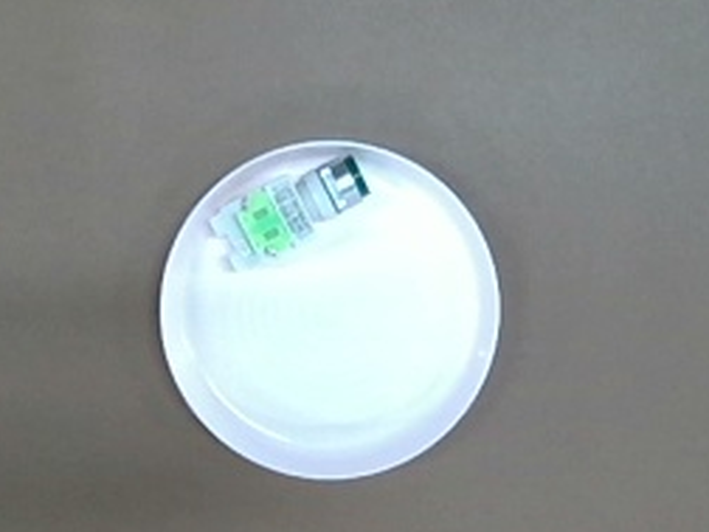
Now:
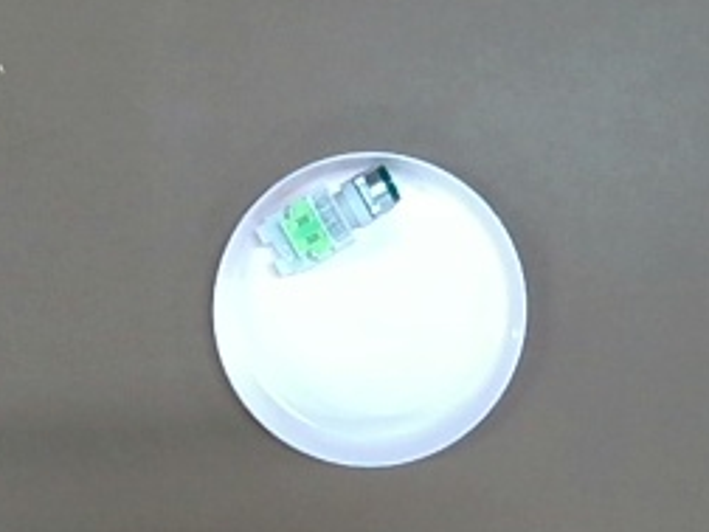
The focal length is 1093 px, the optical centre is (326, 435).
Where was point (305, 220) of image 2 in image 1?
[263, 214]
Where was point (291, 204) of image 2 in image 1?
[249, 194]
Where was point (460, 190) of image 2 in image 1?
[432, 185]
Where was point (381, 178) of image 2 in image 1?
[348, 170]
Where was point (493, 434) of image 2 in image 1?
[457, 447]
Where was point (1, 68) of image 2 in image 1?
out of view
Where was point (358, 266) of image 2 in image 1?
[320, 262]
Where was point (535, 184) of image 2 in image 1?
[515, 182]
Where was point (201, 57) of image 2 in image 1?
[153, 23]
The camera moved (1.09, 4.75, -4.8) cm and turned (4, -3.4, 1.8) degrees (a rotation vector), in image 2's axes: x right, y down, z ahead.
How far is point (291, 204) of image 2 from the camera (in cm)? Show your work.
In image 1: (249, 194)
Lens distortion: small
With the camera's turn undone = (249, 194) rotated by (-4, 3.4, -1.8) degrees = (308, 275)
Disparity in y = 275 − 204 = 71 px
Pixels from centre = 275 − 435 = -160 px
Depth = (focal length × move down − pixels from centre × move ahead) / disparity = (1093 × 4.75 − (-160) × (-4.8)) / 71 = (5191.75 − 768) / 71 = 4423.75 / 71 = 62.3 cm
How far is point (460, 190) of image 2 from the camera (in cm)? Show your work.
In image 1: (432, 185)
Lens distortion: small
With the camera's turn undone = (432, 185) rotated by (-4, 3.4, -1.8) degrees = (489, 258)
Disparity in y = 258 − 190 = 68 px
Pixels from centre = 258 − 435 = -177 px
Depth = (focal length × move down − pixels from centre × move ahead) / disparity = (1093 × 4.75 − (-177) × (-4.8)) / 68 = (5191.75 − 849.6) / 68 = 4342.15 / 68 = 63.9 cm
